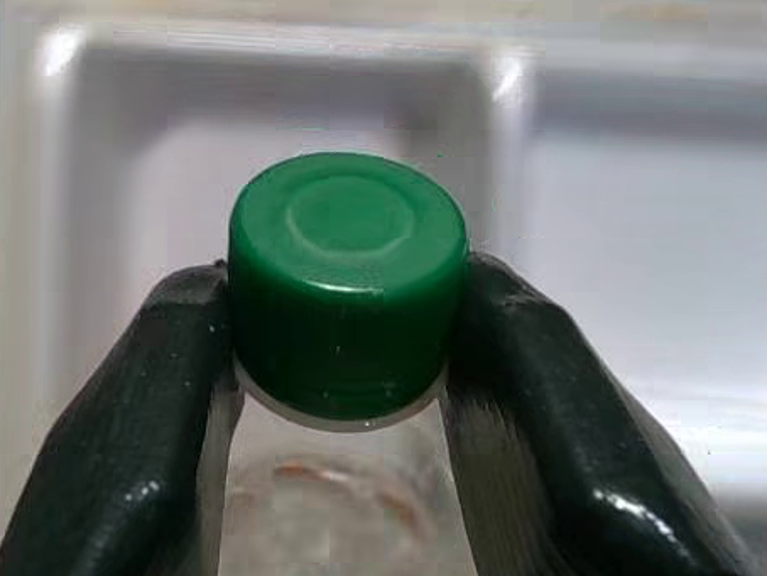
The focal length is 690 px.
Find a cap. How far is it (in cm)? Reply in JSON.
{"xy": [347, 281], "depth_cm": 7.7}
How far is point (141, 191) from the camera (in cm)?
26.0
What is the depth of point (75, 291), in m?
0.256
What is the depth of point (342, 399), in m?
0.084
